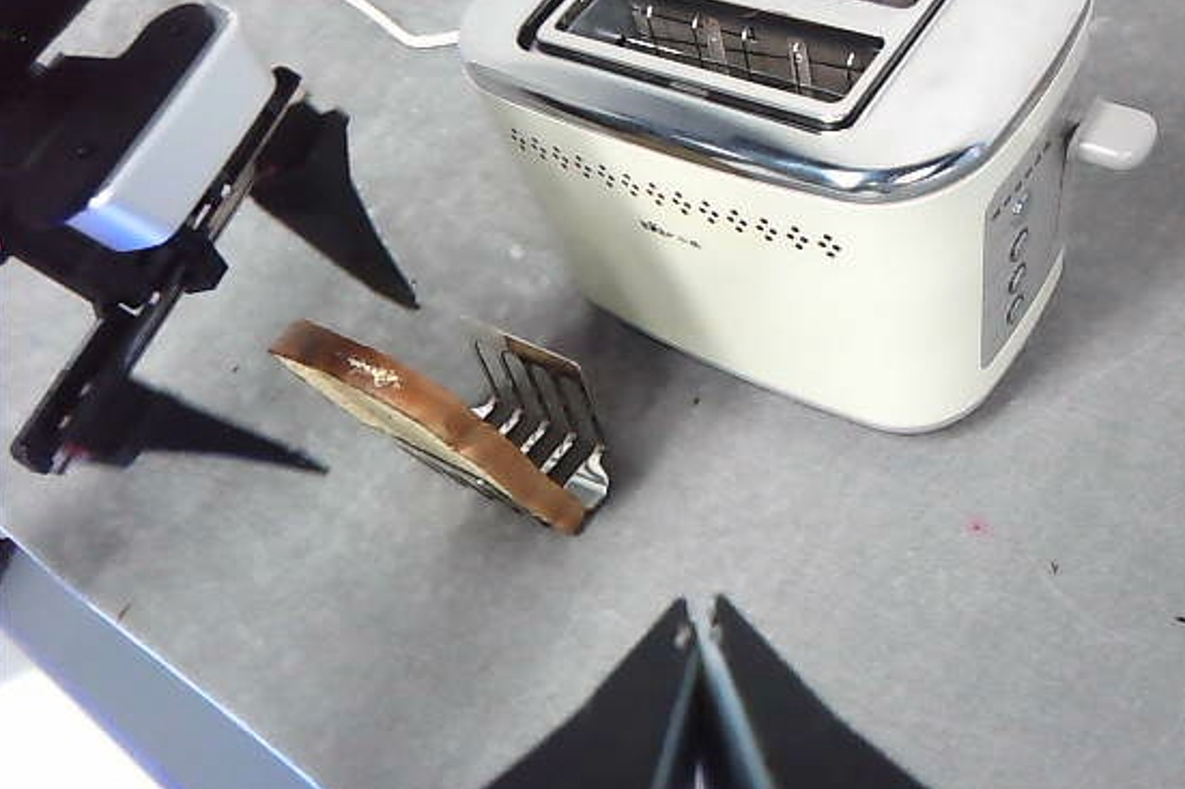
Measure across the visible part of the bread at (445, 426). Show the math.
True size ≈ 15.7 cm
Endpoints: (280, 335), (582, 503)
Size in the image = √((582 − 280)² + (503 − 335)²) = 346 px
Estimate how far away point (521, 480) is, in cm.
42.7
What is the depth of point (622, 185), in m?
0.400
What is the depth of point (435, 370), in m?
0.560
